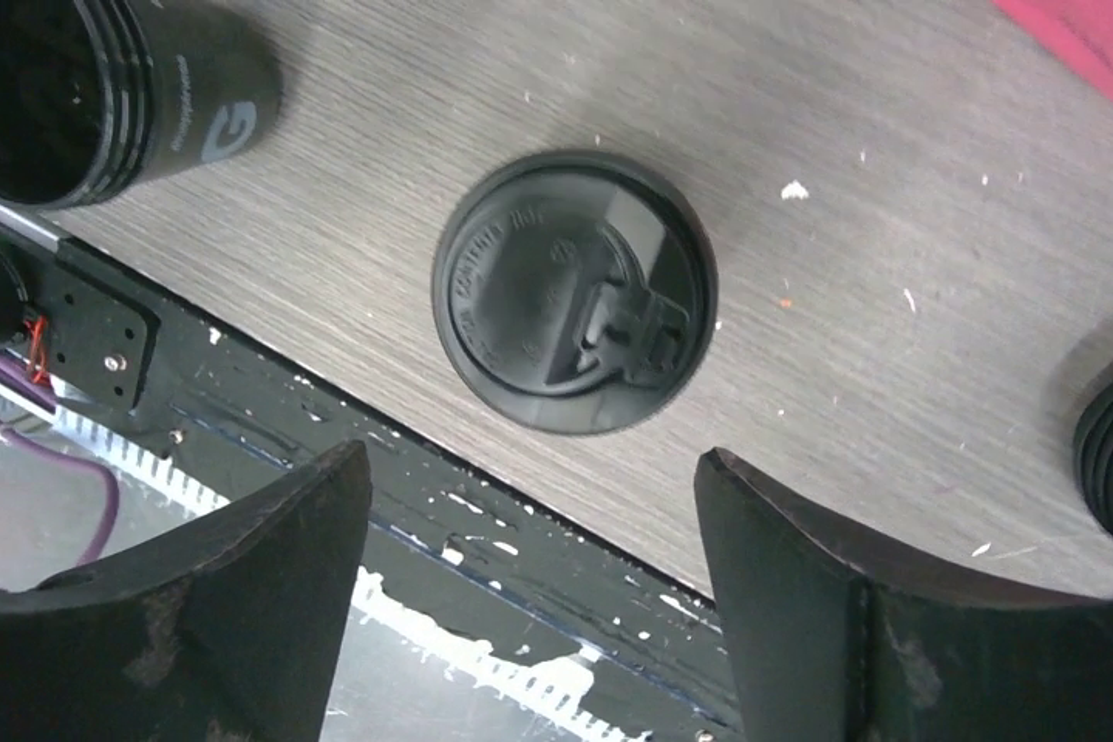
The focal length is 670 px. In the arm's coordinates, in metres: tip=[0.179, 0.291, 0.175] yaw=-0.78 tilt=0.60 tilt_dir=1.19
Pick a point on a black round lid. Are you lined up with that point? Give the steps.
Black round lid: pixel (574, 289)
Spot straight below the gripper: (583, 380)
Error right in the picture ≈ -0.003 m
Error up in the picture ≈ 0.028 m
Picture right, in the arm's axes = (cos(yaw), sin(yaw)) = (cos(-0.78), sin(-0.78)) = (0.711, -0.703)
Picture up, in the arm's axes = (-sin(yaw), cos(yaw)) = (0.703, 0.711)
Move = error right × picture right + error up × picture up = -0.003 × (0.711, -0.703) + 0.028 × (0.703, 0.711) = (0.018, 0.022) m
Target = tip + move = (0.179, 0.291) + (0.018, 0.022) = (0.197, 0.313) m
Length of the move = √(0.018² + 0.022²) = 0.028 m
Lined up (within 0.02 m)? 0.028 ≥ 0.02, so no
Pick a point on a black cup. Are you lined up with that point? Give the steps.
Black cup: pixel (78, 96)
Spot straight below the gripper: (583, 380)
Error right in the picture ≈ -0.215 m
Error up in the picture ≈ 0.088 m
Picture right, in the arm's axes = (cos(yaw), sin(yaw)) = (cos(-0.78), sin(-0.78)) = (0.711, -0.703)
Picture up, in the arm's axes = (-sin(yaw), cos(yaw)) = (0.703, 0.711)
Move = error right × picture right + error up × picture up = -0.215 × (0.711, -0.703) + 0.088 × (0.703, 0.711) = (-0.091, 0.214) m
Target = tip + move = (0.179, 0.291) + (-0.091, 0.214) = (0.088, 0.505) m
Length of the move = √((-0.091)² + 0.214²) = 0.233 m
Lined up (within 0.02 m)? 0.233 ≥ 0.02, so no
